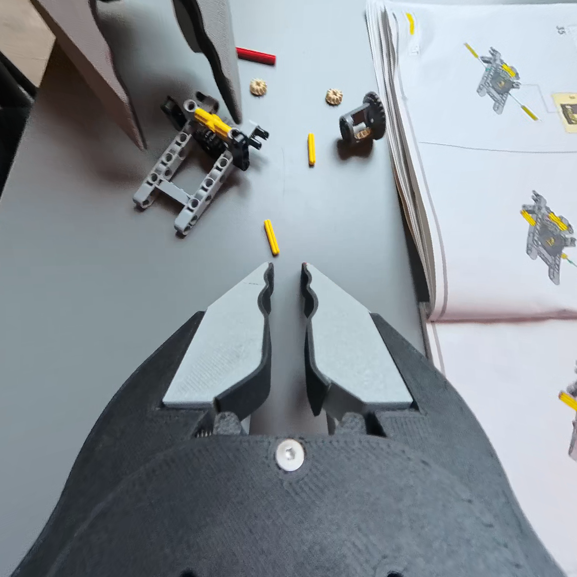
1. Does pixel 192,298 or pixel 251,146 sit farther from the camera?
Pixel 251,146
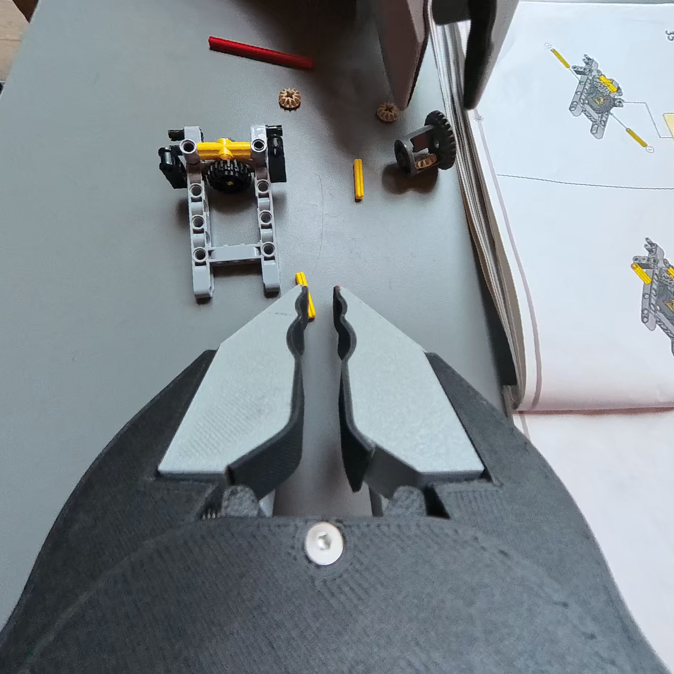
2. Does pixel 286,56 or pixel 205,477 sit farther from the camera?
Pixel 286,56
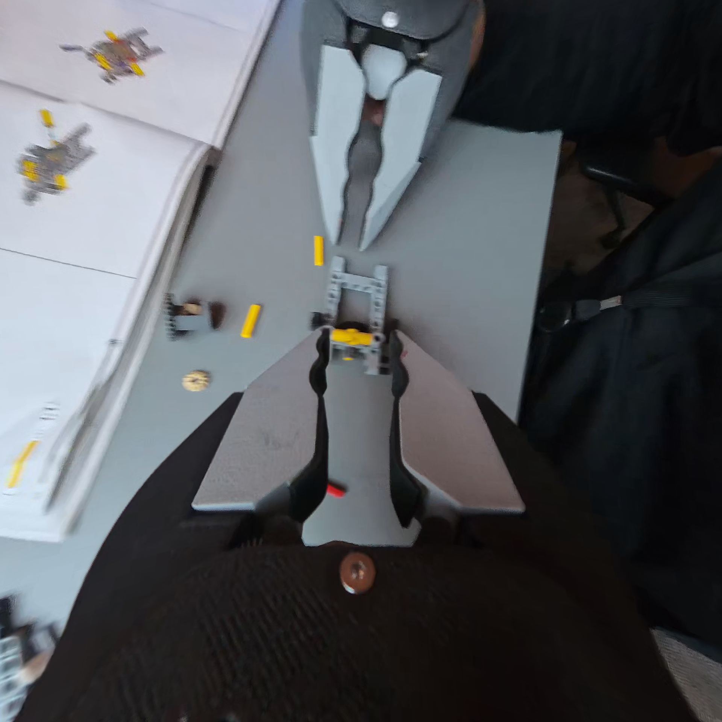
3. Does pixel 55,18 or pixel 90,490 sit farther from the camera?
Pixel 55,18
